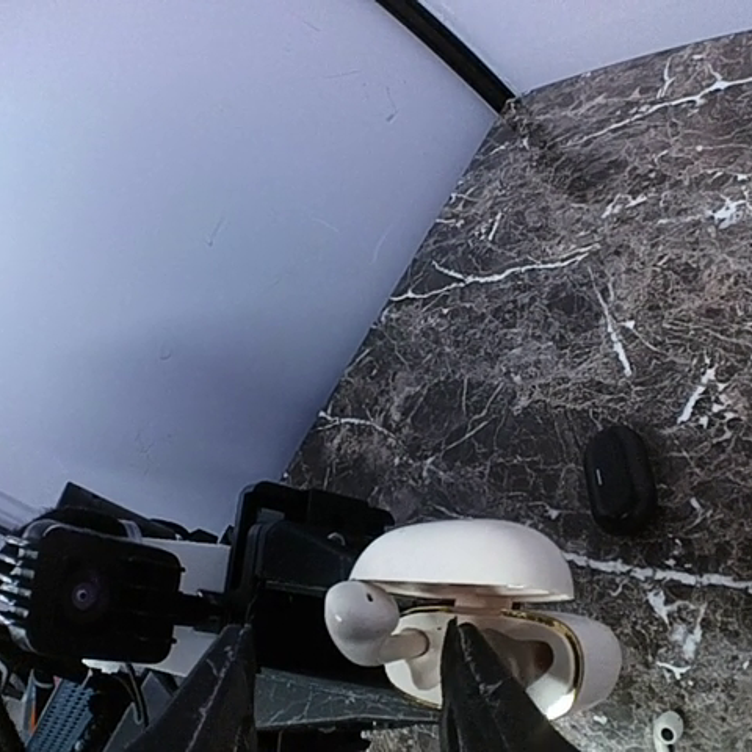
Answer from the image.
* **fingertip-to-earbud at pixel (362, 611) displacement (centimetres; use signs: + is left and up and forward):** (-0.3, +0.2, +0.9)
* **horizontal and vertical fingertip correction for the lid (centimetres; count left and up as positive):** (-1.8, +1.7)
* **the lid distance along gripper axis (centimetres):** 0.8
